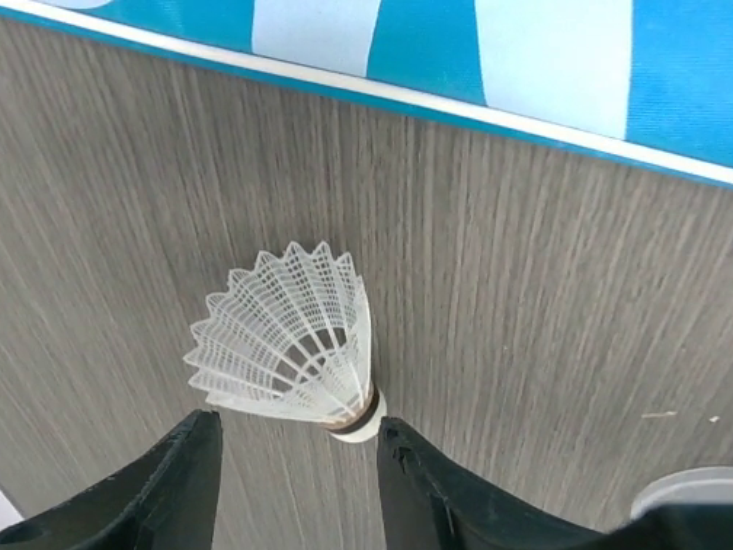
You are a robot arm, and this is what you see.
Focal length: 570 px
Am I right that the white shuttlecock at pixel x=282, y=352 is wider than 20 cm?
nope

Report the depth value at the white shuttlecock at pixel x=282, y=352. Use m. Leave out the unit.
0.208

